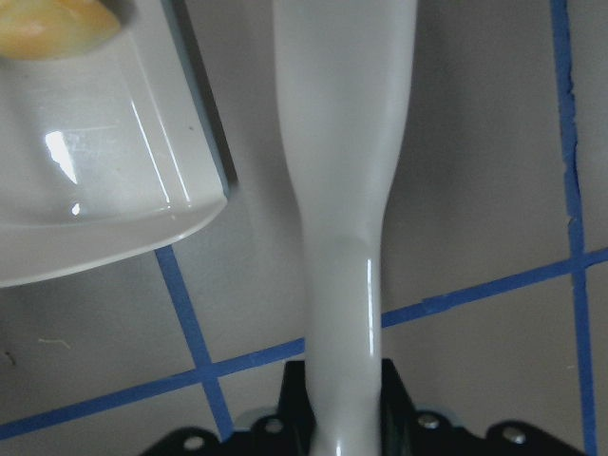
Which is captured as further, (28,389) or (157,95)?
(28,389)

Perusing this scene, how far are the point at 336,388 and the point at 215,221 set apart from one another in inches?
5.34

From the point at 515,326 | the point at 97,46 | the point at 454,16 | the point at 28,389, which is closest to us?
the point at 97,46

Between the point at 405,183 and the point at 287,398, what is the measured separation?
0.502 ft

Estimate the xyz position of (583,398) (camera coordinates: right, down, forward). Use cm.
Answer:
(19.1, 12.1, 30.5)

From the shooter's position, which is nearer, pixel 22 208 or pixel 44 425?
pixel 22 208

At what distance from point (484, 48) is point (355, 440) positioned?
0.207 meters

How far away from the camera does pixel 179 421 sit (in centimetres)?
26.9

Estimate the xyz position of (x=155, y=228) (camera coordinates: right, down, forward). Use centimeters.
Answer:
(-8.3, 0.2, 23.6)

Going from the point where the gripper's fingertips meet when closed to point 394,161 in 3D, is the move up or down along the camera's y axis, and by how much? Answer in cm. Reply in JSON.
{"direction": "up", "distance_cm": 8.0}

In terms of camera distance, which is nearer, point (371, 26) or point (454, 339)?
point (371, 26)

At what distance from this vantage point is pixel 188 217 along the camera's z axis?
0.237 meters

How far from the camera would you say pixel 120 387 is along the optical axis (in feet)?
0.849

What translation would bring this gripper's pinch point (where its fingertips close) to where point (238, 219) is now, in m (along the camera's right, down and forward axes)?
(-0.050, -0.063, 0.083)

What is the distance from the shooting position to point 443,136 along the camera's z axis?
24.5 cm

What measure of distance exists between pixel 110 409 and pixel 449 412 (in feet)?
0.704

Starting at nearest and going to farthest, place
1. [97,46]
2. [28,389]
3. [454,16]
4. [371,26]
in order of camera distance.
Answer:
1. [371,26]
2. [97,46]
3. [454,16]
4. [28,389]

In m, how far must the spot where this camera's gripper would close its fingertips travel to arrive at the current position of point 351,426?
0.031

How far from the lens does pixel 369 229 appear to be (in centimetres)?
13.3

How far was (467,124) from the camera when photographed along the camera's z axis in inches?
9.63

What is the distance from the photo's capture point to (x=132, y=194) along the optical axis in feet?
0.756

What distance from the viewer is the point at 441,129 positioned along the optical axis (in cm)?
24.4

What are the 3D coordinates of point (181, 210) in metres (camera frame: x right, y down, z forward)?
(-0.069, -0.008, 0.236)

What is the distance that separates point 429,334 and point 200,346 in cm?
14.1

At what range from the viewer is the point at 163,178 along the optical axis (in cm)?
23.1

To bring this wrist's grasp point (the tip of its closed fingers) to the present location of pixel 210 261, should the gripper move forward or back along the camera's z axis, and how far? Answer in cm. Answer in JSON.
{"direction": "forward", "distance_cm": 8.7}

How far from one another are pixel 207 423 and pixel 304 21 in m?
0.243
